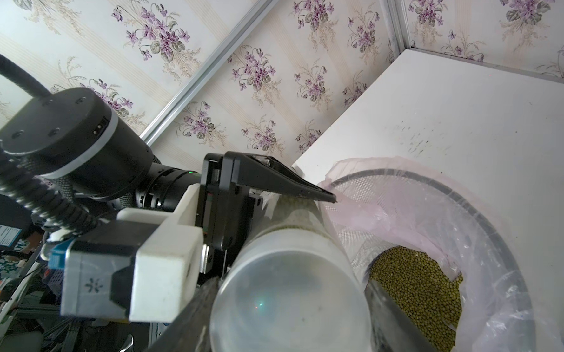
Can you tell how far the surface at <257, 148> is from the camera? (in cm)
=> Roughly 74.7 cm.
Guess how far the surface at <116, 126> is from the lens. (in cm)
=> 15.0 cm.
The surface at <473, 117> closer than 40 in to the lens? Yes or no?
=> Yes.
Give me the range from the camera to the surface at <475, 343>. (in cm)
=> Close to 17.7 cm.
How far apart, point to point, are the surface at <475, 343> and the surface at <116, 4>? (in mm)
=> 723 mm or so.
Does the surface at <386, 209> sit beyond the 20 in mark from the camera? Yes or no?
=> No.
